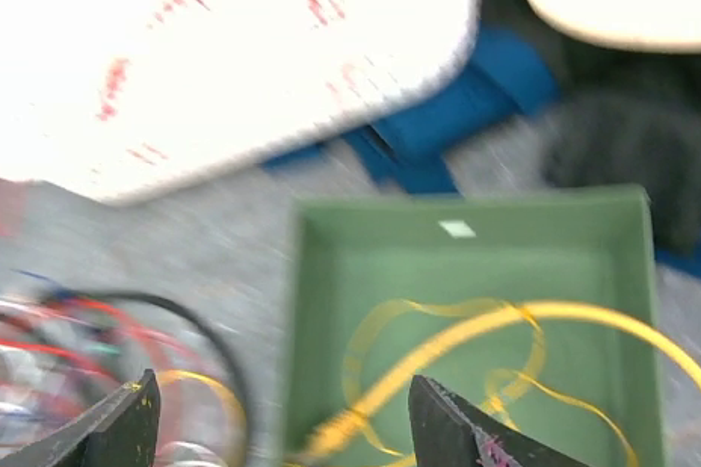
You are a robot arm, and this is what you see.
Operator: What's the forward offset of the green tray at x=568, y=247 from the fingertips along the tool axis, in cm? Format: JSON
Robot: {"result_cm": 17.5}
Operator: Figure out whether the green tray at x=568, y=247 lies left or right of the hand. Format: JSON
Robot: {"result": "right"}
